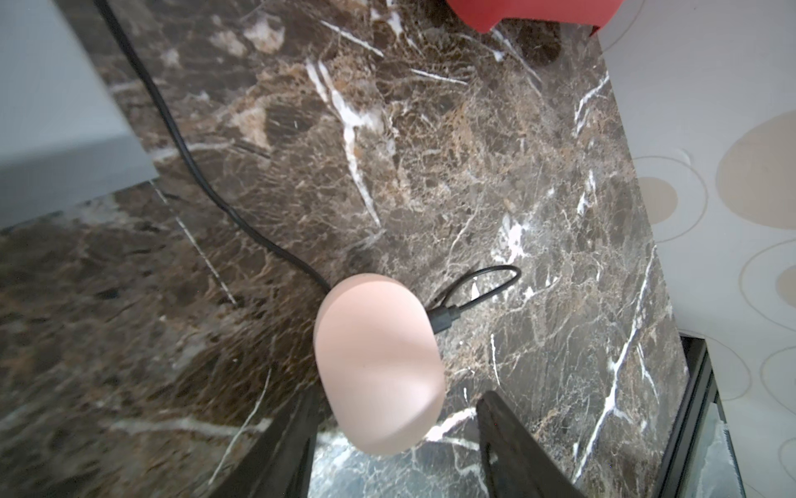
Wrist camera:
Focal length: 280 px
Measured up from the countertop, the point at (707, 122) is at 1.7 in.
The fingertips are 1.1 in off the countertop.
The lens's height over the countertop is 4.5 in.
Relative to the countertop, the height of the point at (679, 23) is 1.5 in.
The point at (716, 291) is 0.8 in above the countertop.
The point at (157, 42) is 0.0 in above the countertop.
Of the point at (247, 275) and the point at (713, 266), the point at (247, 275) is lower.
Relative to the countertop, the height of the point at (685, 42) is 1.6 in.
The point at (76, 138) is 1.2 in above the countertop.
